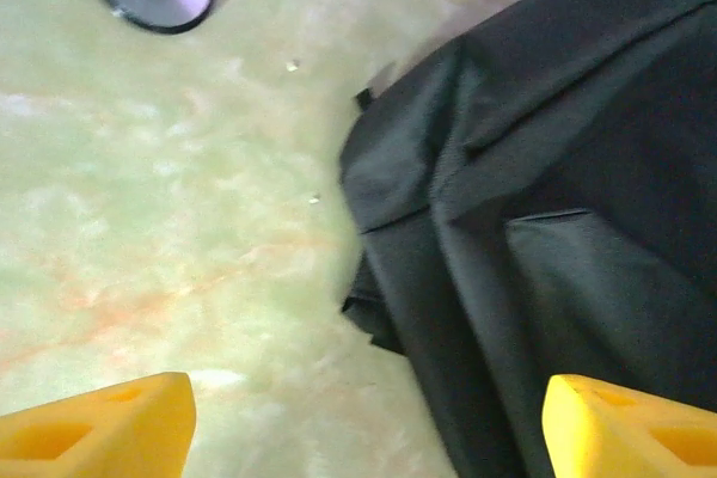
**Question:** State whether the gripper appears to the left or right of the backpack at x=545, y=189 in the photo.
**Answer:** Left.

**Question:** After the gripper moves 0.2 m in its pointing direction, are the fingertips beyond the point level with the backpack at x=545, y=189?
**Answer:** Yes.

